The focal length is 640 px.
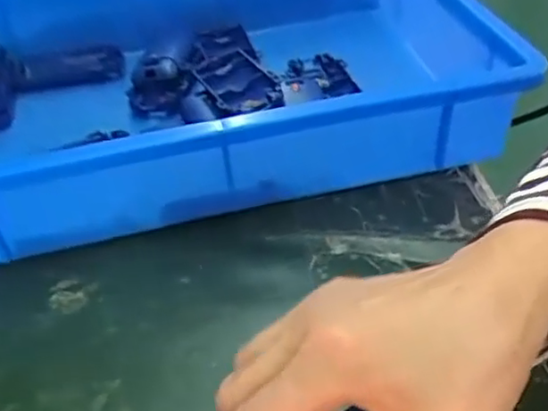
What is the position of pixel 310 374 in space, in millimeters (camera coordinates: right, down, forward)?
(12, 54, 199)

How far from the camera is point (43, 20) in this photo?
59.0 cm

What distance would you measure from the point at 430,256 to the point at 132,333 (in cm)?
19.0

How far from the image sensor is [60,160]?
0.38 metres

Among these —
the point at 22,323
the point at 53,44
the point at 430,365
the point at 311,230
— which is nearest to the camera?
the point at 430,365

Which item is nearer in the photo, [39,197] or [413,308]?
[413,308]

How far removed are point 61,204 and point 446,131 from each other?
0.26 meters

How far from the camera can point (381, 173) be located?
0.45m

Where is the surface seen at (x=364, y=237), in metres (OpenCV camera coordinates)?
(0.059, 0.022, 0.414)

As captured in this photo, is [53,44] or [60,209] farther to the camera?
[53,44]

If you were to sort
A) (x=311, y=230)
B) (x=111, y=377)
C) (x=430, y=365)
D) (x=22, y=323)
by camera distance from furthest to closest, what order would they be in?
(x=311, y=230), (x=22, y=323), (x=111, y=377), (x=430, y=365)

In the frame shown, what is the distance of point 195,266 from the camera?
40.8cm

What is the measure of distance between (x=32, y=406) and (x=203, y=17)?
1.295 ft

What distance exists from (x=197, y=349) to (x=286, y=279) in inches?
2.87

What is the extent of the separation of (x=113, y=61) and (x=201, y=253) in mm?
263

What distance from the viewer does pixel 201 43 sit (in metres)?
0.62

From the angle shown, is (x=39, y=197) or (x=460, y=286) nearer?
(x=460, y=286)

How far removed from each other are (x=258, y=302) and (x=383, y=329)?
19.1 cm

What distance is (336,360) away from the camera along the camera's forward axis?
195mm

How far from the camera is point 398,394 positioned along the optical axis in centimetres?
19.3

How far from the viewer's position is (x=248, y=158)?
407 millimetres

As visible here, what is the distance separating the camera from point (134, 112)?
1.770ft

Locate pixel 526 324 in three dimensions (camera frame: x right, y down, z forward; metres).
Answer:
(0.083, 0.039, 0.203)
